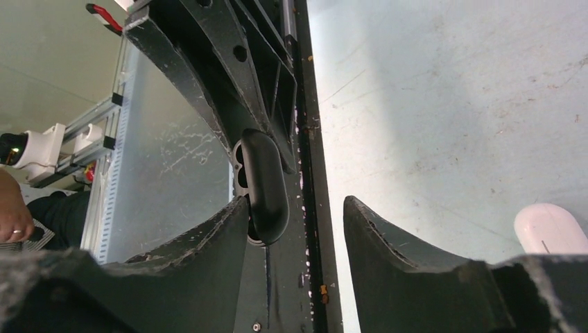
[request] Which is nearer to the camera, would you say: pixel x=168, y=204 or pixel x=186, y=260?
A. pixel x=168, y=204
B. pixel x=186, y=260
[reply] B. pixel x=186, y=260
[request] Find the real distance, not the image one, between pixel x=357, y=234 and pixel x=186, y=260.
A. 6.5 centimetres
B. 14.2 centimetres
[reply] A. 6.5 centimetres
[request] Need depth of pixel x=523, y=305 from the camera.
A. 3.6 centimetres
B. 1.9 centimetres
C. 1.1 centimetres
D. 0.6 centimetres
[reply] A. 3.6 centimetres
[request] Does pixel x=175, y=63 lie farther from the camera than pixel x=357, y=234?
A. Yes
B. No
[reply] A. Yes
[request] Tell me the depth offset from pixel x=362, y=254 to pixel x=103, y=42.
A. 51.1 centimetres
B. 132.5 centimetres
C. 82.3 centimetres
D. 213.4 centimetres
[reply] B. 132.5 centimetres
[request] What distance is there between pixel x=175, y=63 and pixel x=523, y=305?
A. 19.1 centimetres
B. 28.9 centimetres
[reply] A. 19.1 centimetres
